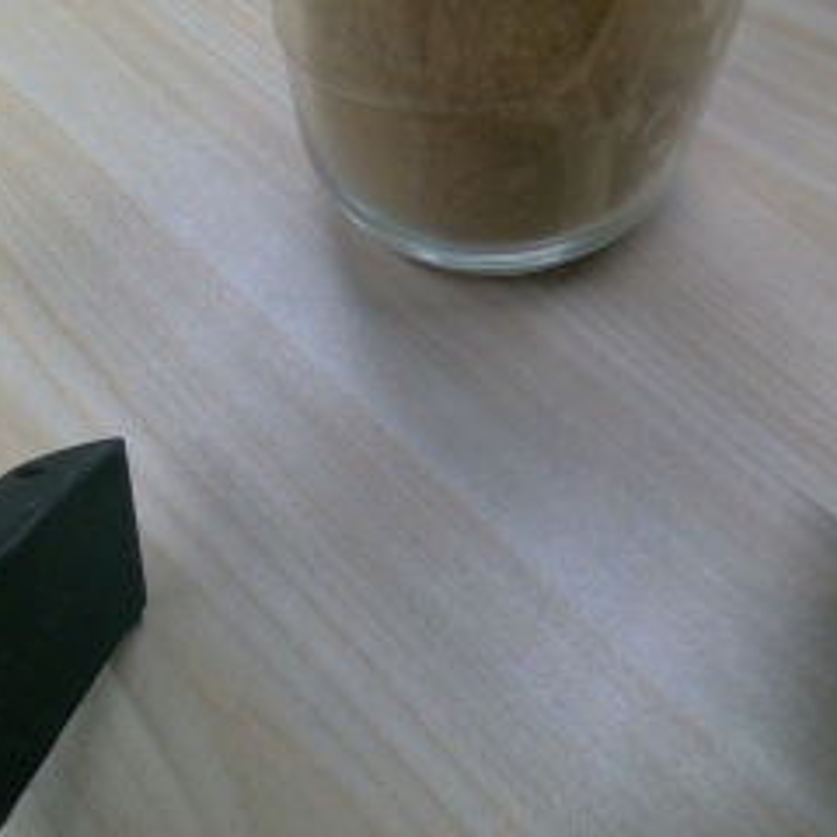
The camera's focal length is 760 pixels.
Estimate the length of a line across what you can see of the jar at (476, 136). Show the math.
True size ≈ 3.9 cm
Edge pixels: (305, 136), (685, 136)
Apparent size = 685 − 305 = 380 px
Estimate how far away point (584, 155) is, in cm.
6.9
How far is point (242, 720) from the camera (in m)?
0.068
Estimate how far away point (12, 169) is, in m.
0.099
